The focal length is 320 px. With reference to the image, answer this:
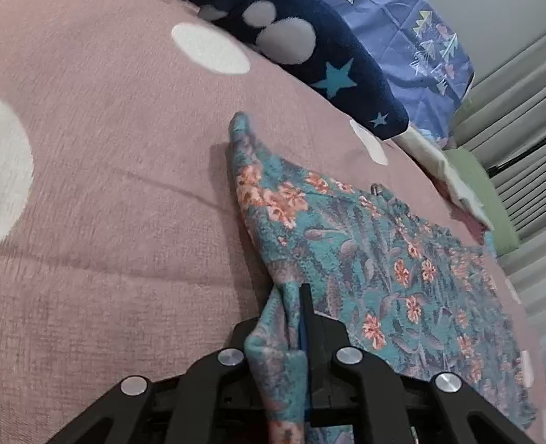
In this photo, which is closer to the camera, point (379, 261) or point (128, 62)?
point (128, 62)

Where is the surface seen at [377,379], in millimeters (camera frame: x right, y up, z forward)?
(26, -40, 70)

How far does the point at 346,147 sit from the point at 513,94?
65.21 inches

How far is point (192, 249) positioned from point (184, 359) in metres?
0.039

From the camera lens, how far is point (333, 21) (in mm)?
291

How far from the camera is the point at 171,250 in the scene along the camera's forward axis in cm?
10.4

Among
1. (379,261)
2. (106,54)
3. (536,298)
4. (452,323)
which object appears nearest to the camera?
(106,54)

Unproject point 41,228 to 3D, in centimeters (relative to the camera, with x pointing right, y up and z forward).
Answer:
(-6.9, -0.2, 7.6)

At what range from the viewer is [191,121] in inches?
5.70

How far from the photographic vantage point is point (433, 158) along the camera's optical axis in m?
0.456

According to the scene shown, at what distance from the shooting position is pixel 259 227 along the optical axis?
125 mm

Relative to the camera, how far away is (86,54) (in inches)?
4.71

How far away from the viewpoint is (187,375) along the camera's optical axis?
0.073m

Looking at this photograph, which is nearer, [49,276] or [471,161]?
[49,276]

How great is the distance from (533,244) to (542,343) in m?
0.450

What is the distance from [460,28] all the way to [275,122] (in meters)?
1.511

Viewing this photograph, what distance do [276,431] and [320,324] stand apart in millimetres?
41

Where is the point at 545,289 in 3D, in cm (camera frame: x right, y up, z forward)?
(116.9, -30.3, 97.8)

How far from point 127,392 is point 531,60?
2.014 metres

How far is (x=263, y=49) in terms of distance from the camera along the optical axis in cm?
28.5

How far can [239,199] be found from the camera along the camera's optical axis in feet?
0.435

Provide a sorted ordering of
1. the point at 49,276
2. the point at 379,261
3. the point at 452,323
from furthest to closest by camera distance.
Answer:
the point at 452,323 → the point at 379,261 → the point at 49,276

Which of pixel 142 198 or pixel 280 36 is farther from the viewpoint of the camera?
pixel 280 36
